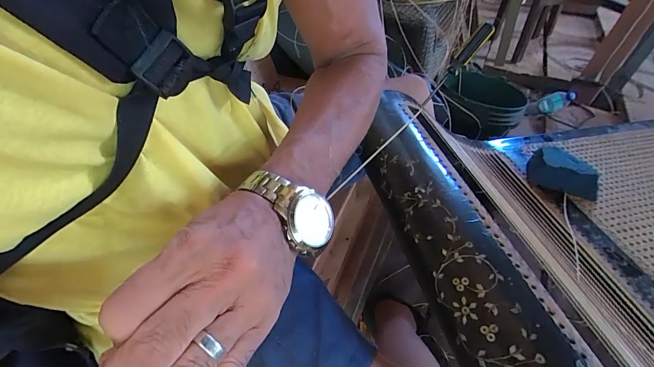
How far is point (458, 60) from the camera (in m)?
0.532
